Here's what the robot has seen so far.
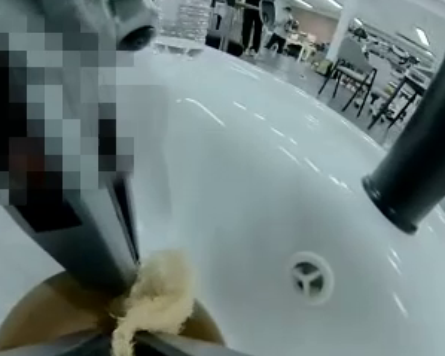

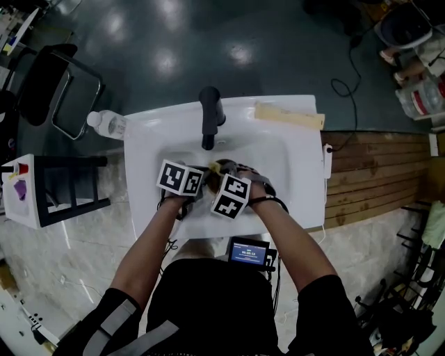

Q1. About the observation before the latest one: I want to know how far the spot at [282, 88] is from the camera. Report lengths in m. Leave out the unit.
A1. 0.232

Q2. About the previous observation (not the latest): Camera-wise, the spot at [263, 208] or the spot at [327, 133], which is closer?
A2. spot at [263, 208]

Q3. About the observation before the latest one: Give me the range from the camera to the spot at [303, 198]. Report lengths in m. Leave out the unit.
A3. 0.139

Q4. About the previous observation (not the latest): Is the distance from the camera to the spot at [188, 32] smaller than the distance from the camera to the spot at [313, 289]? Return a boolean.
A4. False

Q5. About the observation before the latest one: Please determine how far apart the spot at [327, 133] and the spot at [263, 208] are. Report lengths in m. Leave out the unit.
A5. 0.090

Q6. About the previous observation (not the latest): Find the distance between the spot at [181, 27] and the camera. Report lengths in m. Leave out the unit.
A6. 0.234

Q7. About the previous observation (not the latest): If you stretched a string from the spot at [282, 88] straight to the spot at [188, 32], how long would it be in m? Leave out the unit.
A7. 0.118

